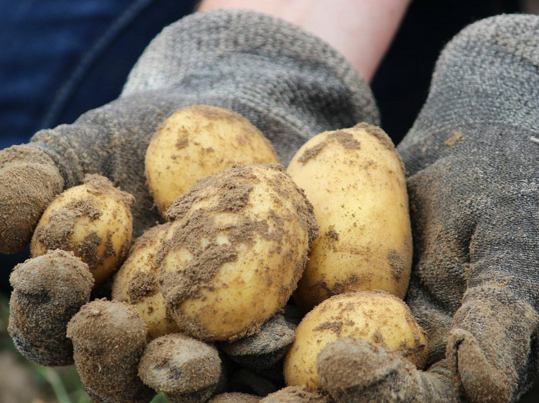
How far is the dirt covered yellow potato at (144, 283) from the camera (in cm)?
99.8
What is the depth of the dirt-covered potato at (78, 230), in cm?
100.3
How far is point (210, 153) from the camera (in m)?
1.034
